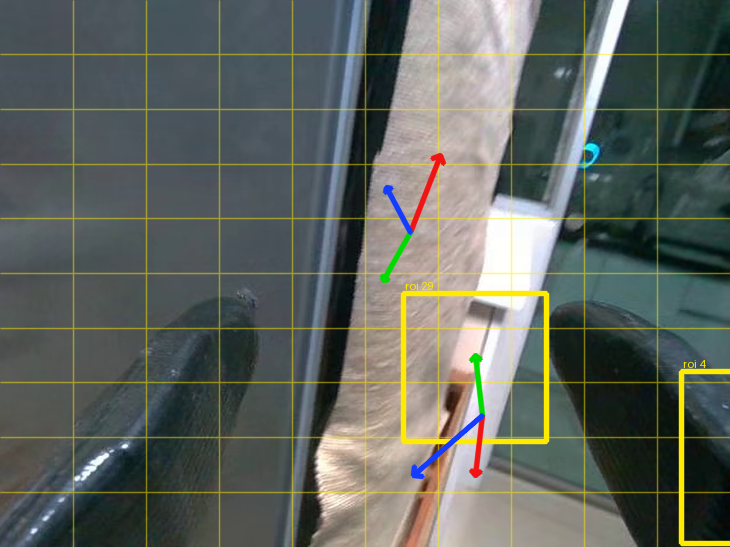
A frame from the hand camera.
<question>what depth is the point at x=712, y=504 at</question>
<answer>0.058 m</answer>
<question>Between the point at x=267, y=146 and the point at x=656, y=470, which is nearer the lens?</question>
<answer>the point at x=656, y=470</answer>
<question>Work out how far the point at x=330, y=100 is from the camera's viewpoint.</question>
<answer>0.178 m</answer>
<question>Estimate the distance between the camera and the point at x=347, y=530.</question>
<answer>0.260 m</answer>
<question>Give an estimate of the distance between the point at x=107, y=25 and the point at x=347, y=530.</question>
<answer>0.278 m</answer>
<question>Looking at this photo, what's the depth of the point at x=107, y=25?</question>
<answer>0.197 m</answer>
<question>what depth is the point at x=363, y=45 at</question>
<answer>0.169 m</answer>
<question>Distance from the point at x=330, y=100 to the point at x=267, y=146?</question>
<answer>0.031 m</answer>
